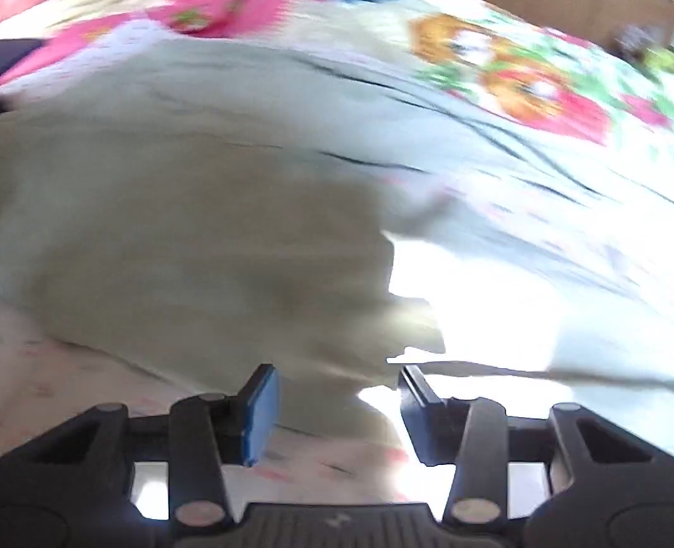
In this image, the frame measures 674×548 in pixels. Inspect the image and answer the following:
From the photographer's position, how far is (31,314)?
218 mm

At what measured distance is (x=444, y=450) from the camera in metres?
0.09

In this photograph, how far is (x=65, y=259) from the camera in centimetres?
23.8

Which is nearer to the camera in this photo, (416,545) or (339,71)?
(416,545)

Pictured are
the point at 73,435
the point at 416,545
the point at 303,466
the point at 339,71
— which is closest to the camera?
the point at 416,545

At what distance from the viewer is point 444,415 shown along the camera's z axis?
96 mm

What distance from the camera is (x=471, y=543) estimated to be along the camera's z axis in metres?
0.05

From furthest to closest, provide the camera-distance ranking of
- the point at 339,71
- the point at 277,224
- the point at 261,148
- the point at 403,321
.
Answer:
the point at 339,71 → the point at 261,148 → the point at 277,224 → the point at 403,321

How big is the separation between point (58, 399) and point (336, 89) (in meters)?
0.36

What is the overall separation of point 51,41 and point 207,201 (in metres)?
0.44

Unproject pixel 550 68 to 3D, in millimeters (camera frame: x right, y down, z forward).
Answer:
(308, -295, 580)

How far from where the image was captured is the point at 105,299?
222 millimetres

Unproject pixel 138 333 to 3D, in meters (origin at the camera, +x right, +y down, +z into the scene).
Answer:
(-0.095, 0.029, 0.209)

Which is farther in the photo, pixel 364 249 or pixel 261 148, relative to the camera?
pixel 261 148

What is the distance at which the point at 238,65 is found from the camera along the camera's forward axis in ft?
1.55

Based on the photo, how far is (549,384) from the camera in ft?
0.62

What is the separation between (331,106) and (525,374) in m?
0.29

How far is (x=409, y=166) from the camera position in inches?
12.92

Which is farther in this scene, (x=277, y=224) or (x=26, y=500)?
(x=277, y=224)

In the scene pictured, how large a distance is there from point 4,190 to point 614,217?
1.535ft

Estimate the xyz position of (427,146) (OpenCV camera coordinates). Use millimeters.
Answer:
(71, -99, 353)

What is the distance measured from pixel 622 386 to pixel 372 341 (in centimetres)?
12.4

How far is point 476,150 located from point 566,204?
84 mm
